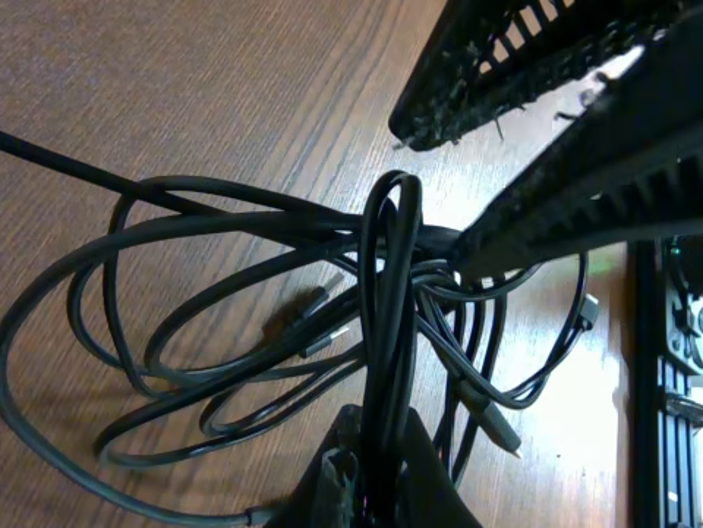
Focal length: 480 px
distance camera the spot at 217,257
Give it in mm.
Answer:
approx. 220 mm
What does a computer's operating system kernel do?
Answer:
It manages the hardware and shares resources such as memory and processor time among programs.
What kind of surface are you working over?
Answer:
It's a brown surface with a wood-grain look.
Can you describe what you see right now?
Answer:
I see a bundle of tangled black cables with connectors lying on a brown wood-grain surface, with black gripper fingers reaching in from the right and bottom edges.
